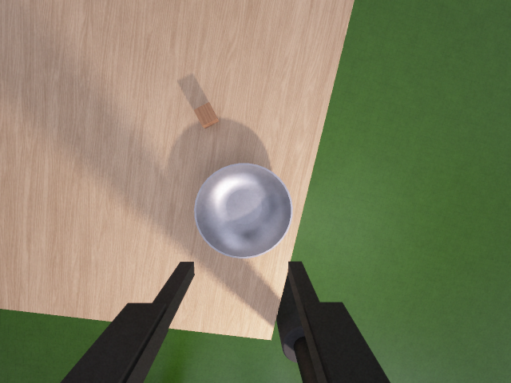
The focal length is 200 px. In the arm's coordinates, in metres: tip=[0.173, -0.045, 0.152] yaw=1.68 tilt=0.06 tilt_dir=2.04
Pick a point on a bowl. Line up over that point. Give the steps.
Bowl: at (243, 211)
Spot straight below the gripper: (241, 206)
Error right in the picture ~ 0.002 m
Error up in the picture ~ -0.008 m
Picture right, in the arm's axes = (cos(yaw), sin(yaw)) = (cos(1.68), sin(1.68)) = (-0.109, 0.994)
Picture up, in the arm's axes = (-sin(yaw), cos(yaw)) = (-0.994, -0.109)
Move = error right * picture right + error up * picture up = 0.002 * (-0.109, 0.994) + (-0.008) * (-0.994, -0.109) = (0.008, 0.003) m
Target = tip + move = (0.173, -0.045) + (0.008, 0.003) = (0.181, -0.042) m
Distance to move = sqrt(0.008**2 + 0.003**2) = 0.009 m
Lined up before the move (within 0.02 m)? 0.009 < 0.02, so yes
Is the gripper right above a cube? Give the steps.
Cube: at (206, 115)
Spot straight below the gripper: (241, 206)
Error right in the picture ~ -0.053 m
Error up in the picture ~ 0.155 m
Picture right, in the arm's axes = (cos(yaw), sin(yaw)) = (cos(1.68), sin(1.68)) = (-0.109, 0.994)
Picture up, in the arm's axes = (-sin(yaw), cos(yaw)) = (-0.994, -0.109)
Move = error right * picture right + error up * picture up = -0.053 * (-0.109, 0.994) + 0.155 * (-0.994, -0.109) = (-0.148, -0.070) m
Target = tip + move = (0.173, -0.045) + (-0.148, -0.070) = (0.025, -0.115) m
Distance to move = sqrt((-0.148)**2 + (-0.070)**2) = 0.164 m
Lined up (within 0.02 m)? 0.164 >= 0.02, so no
